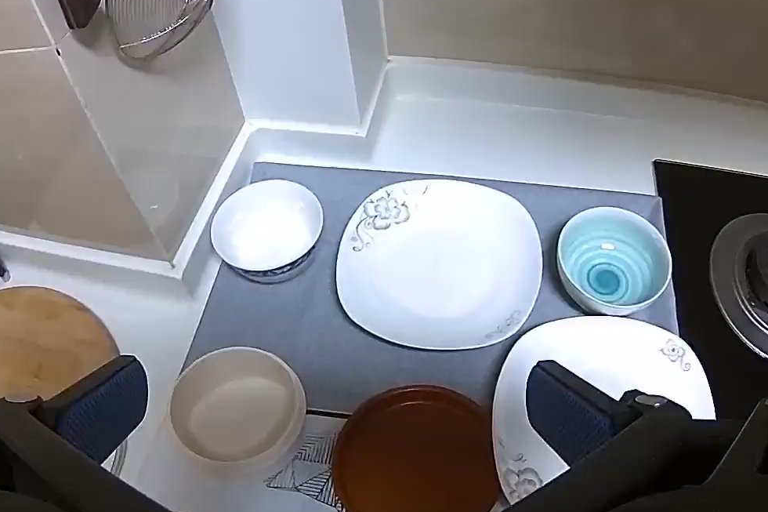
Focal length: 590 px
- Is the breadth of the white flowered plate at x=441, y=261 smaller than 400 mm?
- yes
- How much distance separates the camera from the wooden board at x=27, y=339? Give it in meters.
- around 0.610 m
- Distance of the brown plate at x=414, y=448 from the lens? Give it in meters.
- around 0.500 m
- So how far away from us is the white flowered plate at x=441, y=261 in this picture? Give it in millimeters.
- around 618 mm
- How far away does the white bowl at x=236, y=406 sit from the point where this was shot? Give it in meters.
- around 0.545 m
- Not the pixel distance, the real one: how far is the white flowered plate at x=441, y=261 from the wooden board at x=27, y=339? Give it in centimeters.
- around 47.8 cm
